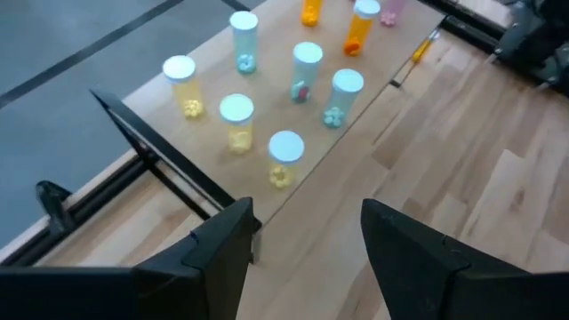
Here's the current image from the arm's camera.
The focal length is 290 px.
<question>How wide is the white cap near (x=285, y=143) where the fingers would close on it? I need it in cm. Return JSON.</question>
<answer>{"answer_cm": 2.6}</answer>
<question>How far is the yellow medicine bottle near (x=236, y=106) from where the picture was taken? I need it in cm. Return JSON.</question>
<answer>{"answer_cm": 22.9}</answer>
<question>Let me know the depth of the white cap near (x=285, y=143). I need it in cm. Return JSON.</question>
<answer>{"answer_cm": 21.8}</answer>
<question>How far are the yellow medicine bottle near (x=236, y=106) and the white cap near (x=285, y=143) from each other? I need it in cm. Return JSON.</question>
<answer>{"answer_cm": 5.1}</answer>
